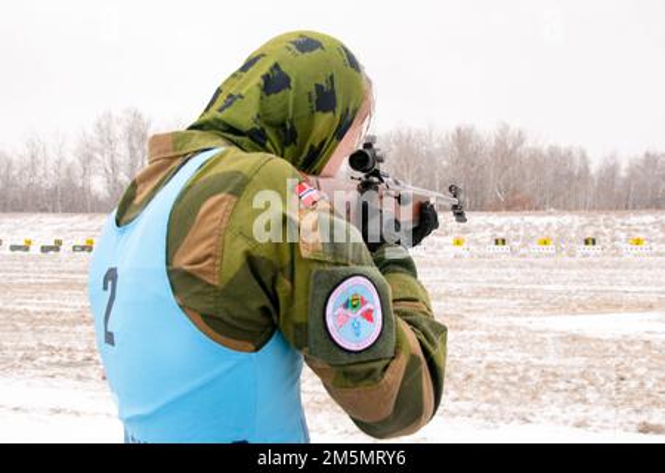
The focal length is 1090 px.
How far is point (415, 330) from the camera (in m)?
1.786
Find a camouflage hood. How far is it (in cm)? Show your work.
Location: (288, 101)
Opposite edges: (198, 135), (362, 71)
Span in pixels = sqrt((362 - 198)^2 + (135 - 71)^2) = 176 px
Actual span: about 29.7 cm
Distance = focal length * actual span / span in pixels = 1090 * 29.7 / 176 = 183.9 cm
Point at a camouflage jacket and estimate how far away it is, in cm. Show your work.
Location: (291, 283)
Opposite edges: (149, 164), (436, 404)
Span in pixels = sqrt((436 - 149)^2 + (404 - 164)^2) = 374 px
Actual span: about 57.6 cm
Distance = focal length * actual span / span in pixels = 1090 * 57.6 / 374 = 167.9 cm
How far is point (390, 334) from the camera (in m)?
1.696
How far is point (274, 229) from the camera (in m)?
1.651
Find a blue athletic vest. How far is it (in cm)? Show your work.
Location: (178, 351)
Opposite edges: (104, 229), (246, 439)
Span in pixels = sqrt((246 - 104)^2 + (439 - 229)^2) = 254 px
Actual span: about 40.2 cm
Distance = focal length * actual span / span in pixels = 1090 * 40.2 / 254 = 172.5 cm
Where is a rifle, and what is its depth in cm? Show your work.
Location: (383, 198)
Opposite edges: (309, 178), (466, 220)
Span in pixels = sqrt((466 - 309)^2 + (220 - 178)^2) = 163 px
Actual span: about 34.8 cm
Distance = focal length * actual span / span in pixels = 1090 * 34.8 / 163 = 232.7 cm
